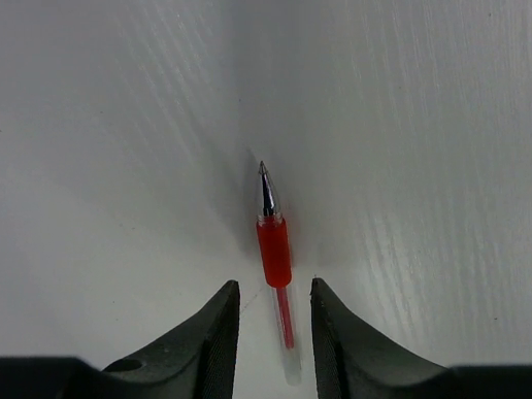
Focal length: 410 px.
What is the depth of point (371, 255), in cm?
15.5
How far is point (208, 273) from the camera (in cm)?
17.7
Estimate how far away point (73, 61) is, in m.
0.12
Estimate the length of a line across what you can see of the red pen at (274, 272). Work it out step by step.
Real size ~ 1.0 cm
Endpoints: (265, 274), (290, 270)
Size in the image = sqrt((290 - 265)**2 + (274 - 270)**2) = 25 px
